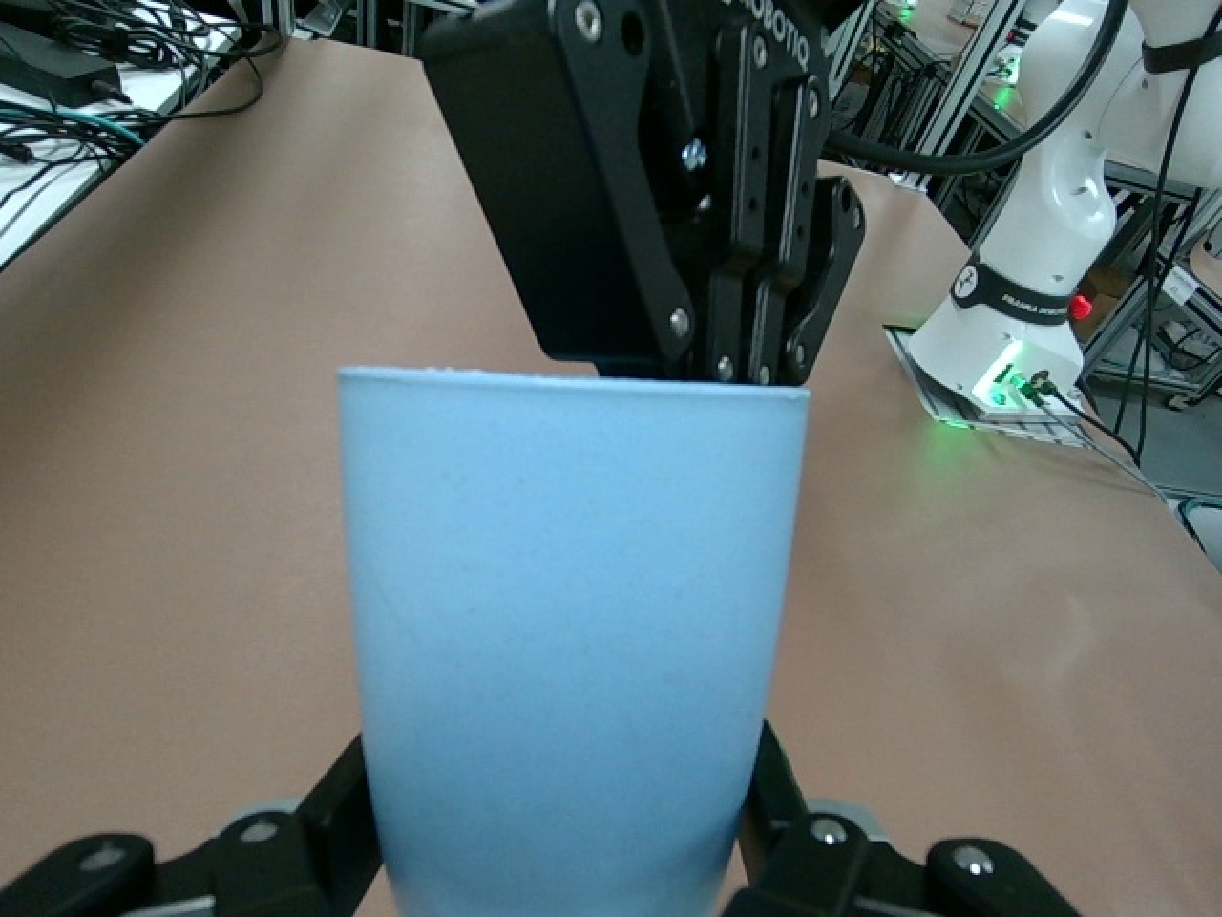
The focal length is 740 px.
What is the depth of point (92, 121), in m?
0.82
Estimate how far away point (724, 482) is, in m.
0.11
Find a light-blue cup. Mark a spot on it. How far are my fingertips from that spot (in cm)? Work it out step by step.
Where the fingertips would meet: pixel (570, 746), depth: about 16.4 cm
Light-blue cup: pixel (569, 543), depth: about 10.0 cm
Ahead = object depth - fingertip depth = 10.0 - 16.4 = -6.4 cm
Right of the fingertips: about 0.4 cm
Down from the fingertips: about -5.2 cm
Straight-line distance = sqrt(ahead^2 + right^2 + down^2) = sqrt((-6.4)^2 + 0.4^2 + (-5.2)^2) = 8.3 cm
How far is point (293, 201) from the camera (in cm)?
84.7
